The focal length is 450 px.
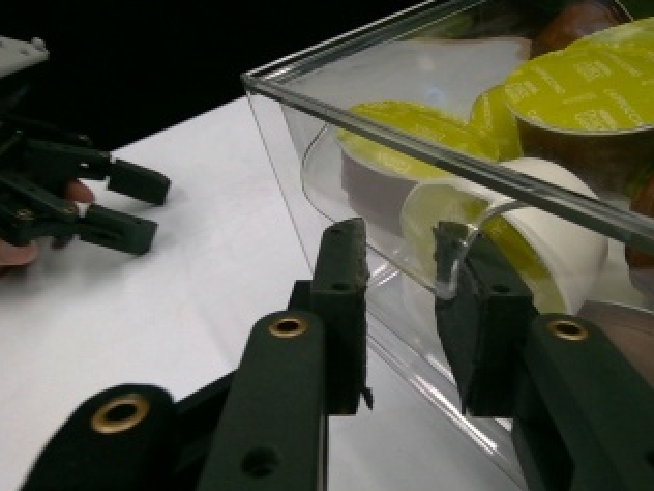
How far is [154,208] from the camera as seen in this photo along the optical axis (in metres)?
0.347

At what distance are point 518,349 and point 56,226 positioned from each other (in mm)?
267

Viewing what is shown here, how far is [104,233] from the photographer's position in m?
0.282

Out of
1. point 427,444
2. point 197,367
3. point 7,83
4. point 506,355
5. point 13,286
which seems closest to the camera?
point 506,355

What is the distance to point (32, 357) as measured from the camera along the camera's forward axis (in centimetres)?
24.9

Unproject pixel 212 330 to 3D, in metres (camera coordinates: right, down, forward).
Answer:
(-0.056, 0.042, 0.229)

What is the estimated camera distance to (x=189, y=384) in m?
0.205

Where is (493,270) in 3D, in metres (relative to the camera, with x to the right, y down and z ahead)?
(0.029, 0.004, 0.076)

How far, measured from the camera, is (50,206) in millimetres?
263

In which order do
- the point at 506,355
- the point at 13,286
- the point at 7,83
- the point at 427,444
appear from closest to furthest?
the point at 506,355 < the point at 427,444 < the point at 7,83 < the point at 13,286

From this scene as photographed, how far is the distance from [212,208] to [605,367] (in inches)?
11.67

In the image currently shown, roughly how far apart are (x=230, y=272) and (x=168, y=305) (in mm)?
37

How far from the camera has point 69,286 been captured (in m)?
0.293

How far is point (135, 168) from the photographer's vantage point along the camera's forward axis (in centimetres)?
32.8

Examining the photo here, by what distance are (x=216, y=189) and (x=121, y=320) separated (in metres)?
0.127

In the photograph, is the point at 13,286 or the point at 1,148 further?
the point at 13,286

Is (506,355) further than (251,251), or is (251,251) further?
(251,251)

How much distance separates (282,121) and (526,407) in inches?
3.92

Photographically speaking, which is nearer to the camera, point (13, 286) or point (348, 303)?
point (348, 303)

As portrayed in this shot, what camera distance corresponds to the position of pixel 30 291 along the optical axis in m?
0.300

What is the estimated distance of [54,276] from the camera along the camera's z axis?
30.7cm

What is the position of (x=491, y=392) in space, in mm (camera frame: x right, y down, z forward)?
(28, 25, 74)

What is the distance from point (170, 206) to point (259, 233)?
0.096 meters
